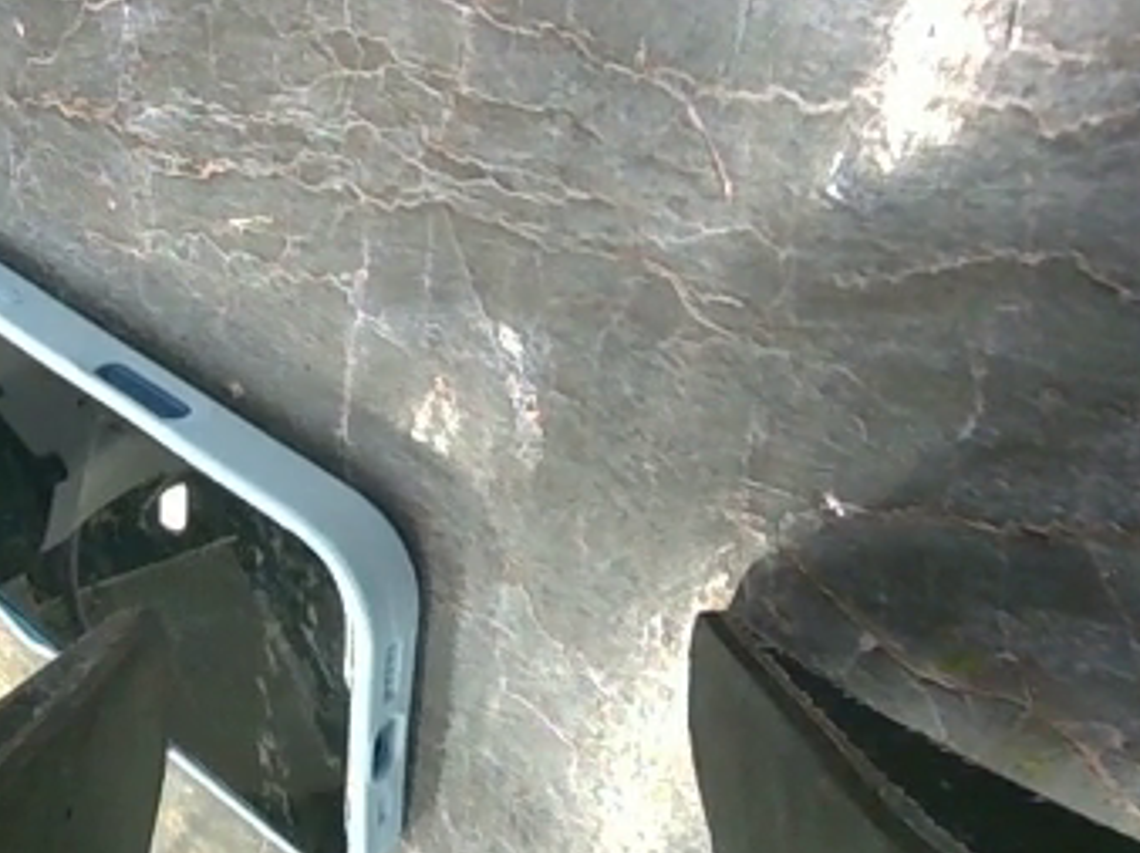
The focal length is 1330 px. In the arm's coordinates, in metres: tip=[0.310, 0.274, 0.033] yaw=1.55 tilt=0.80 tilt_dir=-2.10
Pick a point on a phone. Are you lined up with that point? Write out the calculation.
Phone: pixel (86, 487)
Going straight down, the gripper lands at: (558, 556)
Offset right in the image ≈ -0.089 m
Offset up in the image ≈ -0.020 m (as if seen from straight overhead; perspective puts the point's pixel above the landing spot)
Image right, in the arm's axes = (cos(yaw), sin(yaw)) = (cos(1.55), sin(1.55)) = (0.021, 1.000)
Image up, in the arm's axes = (-sin(yaw), cos(yaw)) = (-1.000, 0.021)
Move = offset right * image right + offset up * image up = -0.089 * (0.021, 1.000) + (-0.020) * (-1.000, 0.021) = (0.018, -0.089) m
Goal = tip + move = (0.310, 0.274) + (0.018, -0.089) = (0.328, 0.185) m
Length of the move = sqrt(0.018^2 + (-0.089)^2) = 0.091 m
Lined up (within 0.02 m)? 0.091 >= 0.02, so no
